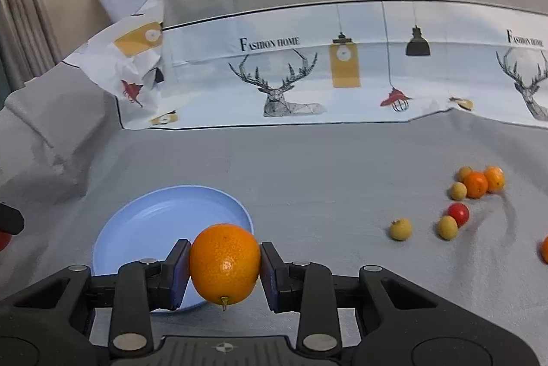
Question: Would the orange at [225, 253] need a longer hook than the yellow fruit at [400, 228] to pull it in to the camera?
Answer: No

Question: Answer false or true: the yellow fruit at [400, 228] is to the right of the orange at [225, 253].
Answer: True

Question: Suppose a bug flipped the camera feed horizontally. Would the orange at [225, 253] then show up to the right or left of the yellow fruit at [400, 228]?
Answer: Right

